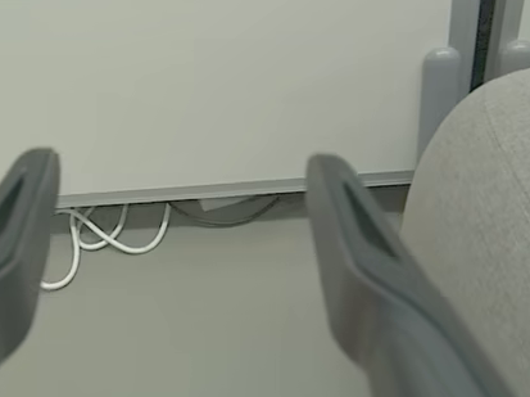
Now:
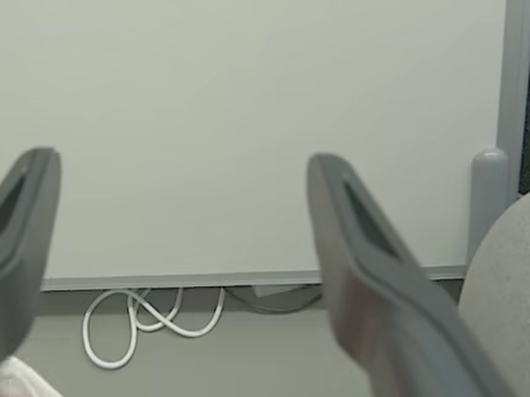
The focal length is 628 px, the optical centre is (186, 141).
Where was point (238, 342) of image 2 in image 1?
[187, 260]
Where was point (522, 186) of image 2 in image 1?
[474, 84]
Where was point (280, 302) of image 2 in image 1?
[227, 215]
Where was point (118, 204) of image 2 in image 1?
[51, 119]
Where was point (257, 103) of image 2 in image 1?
[195, 2]
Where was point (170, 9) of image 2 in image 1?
out of view
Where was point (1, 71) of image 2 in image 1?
out of view
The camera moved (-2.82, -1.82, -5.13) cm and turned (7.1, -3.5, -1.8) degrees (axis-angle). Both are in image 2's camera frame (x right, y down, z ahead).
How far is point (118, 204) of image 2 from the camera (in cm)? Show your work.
Match in image 1: (51, 119)
Lens distortion: small
Without the rotation = (51, 119) rotated by (-7.1, 3.5, 1.8) degrees = (90, 193)
Disparity in x = 90 - 118 = -28 px
Pixels from centre = 90 - 186 = -96 px
Depth = (focal length · move right - pixels from centre · move ahead) / disparity = (628 · (-2.82) - (-96) · (-5.13)) / (-28) = (-1770.96 - 492.48) / (-28) = -2263.44 / (-28) = 80.8 cm
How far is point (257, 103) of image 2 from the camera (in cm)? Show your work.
Match in image 1: (195, 2)
Lens distortion: small
Without the rotation = (195, 2) rotated by (-7.1, 3.5, 1.8) degrees = (236, 83)
Disparity in x = 236 - 257 = -21 px
Pixels from centre = 236 - 186 = 50 px
Depth = (focal length · move right - pixels from centre · move ahead) / disparity = (628 · (-2.82) - 50 · (-5.13)) / (-21) = (-1770.96 - (-256.5)) / (-21) = -1514.46 / (-21) = 72.1 cm
